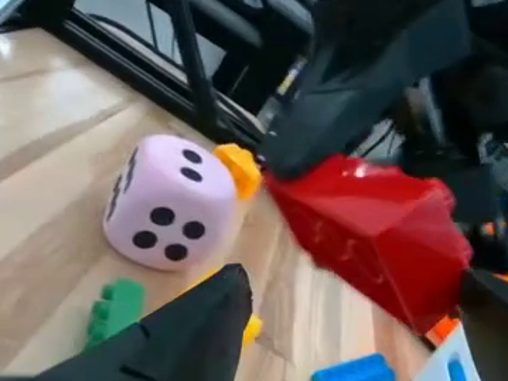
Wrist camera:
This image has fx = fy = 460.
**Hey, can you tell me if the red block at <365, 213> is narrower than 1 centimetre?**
no

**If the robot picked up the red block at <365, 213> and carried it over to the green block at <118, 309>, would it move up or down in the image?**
down

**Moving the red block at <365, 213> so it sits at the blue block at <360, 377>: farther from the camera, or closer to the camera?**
farther

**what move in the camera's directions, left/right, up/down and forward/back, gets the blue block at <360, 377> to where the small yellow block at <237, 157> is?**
12.8 centimetres left / 20.4 centimetres up / 13.4 centimetres forward

